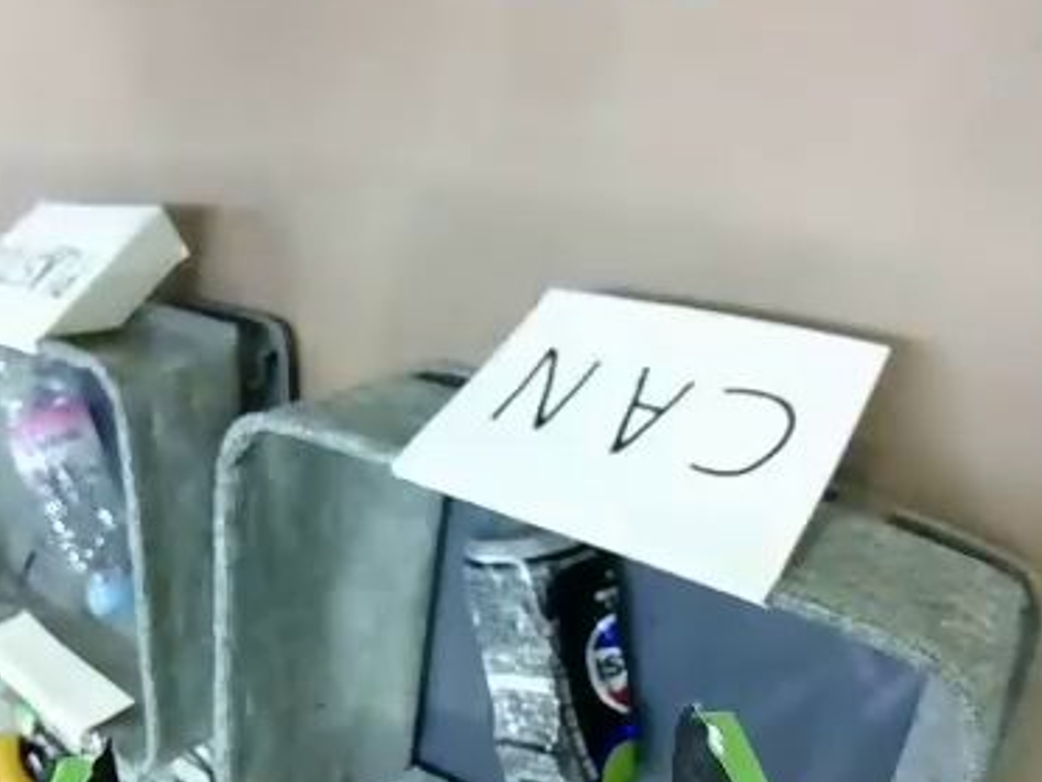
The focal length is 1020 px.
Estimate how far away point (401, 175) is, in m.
0.409
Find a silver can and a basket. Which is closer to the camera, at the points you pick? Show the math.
Silver can: pixel (542, 654), depth ~ 36.9 cm
Basket: pixel (303, 559), depth ~ 42.8 cm
Compare the depths: 36.9 < 42.8
Closer to the camera: silver can
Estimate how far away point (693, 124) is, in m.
0.322
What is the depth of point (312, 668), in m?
0.454
